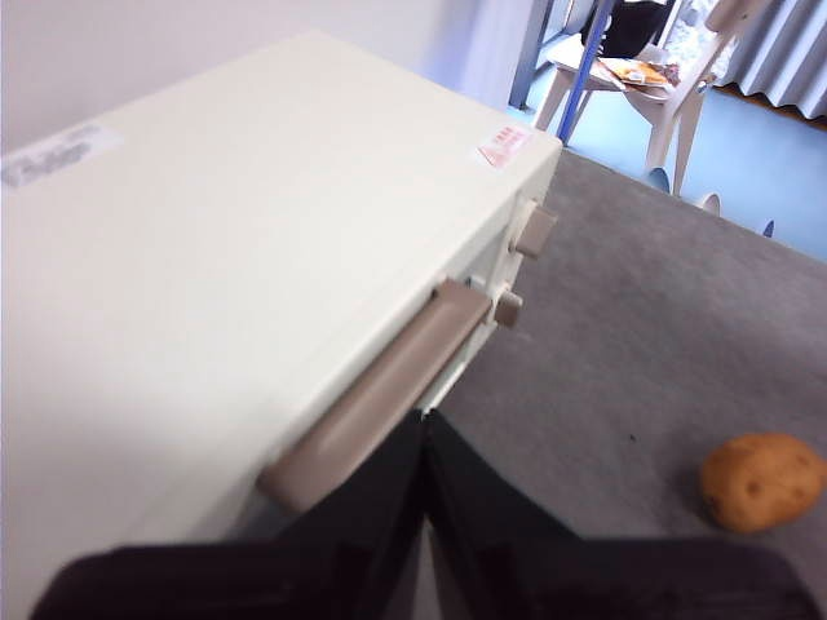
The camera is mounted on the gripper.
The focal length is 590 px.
**Question:** Identify whether the beige handle is left or right of the gripper in the image.
[a] left [b] right
**Answer:** a

**Question:** Distance from the jaw tips to the beige handle along the approach axis?
[a] 24.0 centimeters [b] 10.1 centimeters [c] 6.6 centimeters [d] 15.6 centimeters
**Answer:** b

